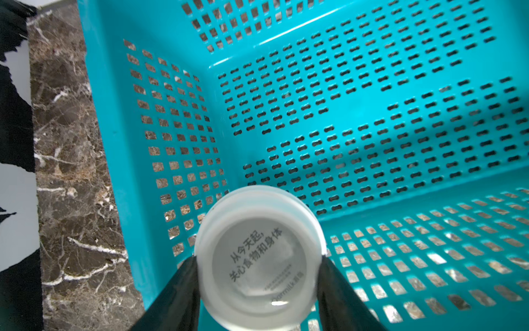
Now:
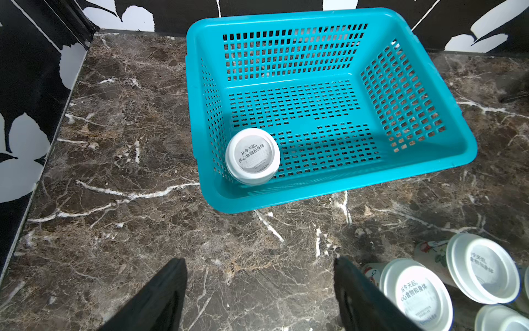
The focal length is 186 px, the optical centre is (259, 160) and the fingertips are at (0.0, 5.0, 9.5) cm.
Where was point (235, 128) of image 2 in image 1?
[236, 139]
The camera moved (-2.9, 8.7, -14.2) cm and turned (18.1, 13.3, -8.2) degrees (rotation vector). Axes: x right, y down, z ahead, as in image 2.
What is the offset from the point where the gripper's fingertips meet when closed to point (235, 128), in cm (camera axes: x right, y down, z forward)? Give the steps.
Same point in image 1: (236, 139)
Lens distortion: small
Without the rotation = (236, 139) rotated by (-18.1, -13.3, 8.2) degrees = (188, 192)
Disparity in y = 192 - 128 = 64 px
Pixels from centre = 192 - 160 = 32 px
Depth = (focal length * move down - pixels from centre * move ahead) / disparity = (186 * 8.7 - 32 * (-14.2)) / 64 = (1618.2 - (-454.4)) / 64 = 2072.6 / 64 = 32.4 cm
Right of the camera ≈ -4.3 cm
Down from the camera ≈ -5.2 cm
Offset = (right, down, depth) - fingertips = (-4.3, -5.2, 32.4) - (0.0, 5.0, 9.5) = (-4.3, -10.2, 22.9) cm
Between the fingers? no
